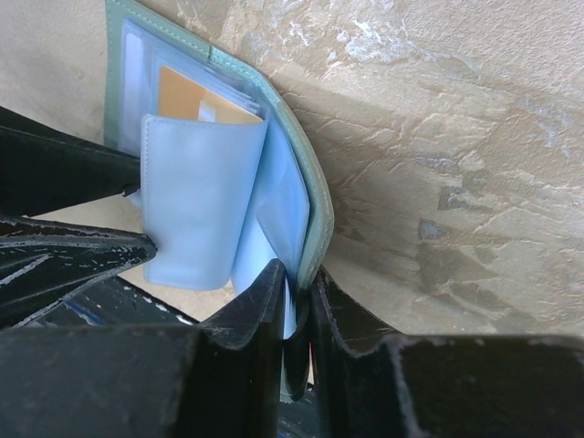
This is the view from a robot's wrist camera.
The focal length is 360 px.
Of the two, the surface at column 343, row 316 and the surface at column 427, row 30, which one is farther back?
surface at column 427, row 30
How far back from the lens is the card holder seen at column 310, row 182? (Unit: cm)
12.0
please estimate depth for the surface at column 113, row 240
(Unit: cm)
13.8
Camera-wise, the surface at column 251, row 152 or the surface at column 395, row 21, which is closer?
surface at column 395, row 21
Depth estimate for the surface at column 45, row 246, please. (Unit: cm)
12.7
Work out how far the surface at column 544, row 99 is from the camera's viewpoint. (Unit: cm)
10.3
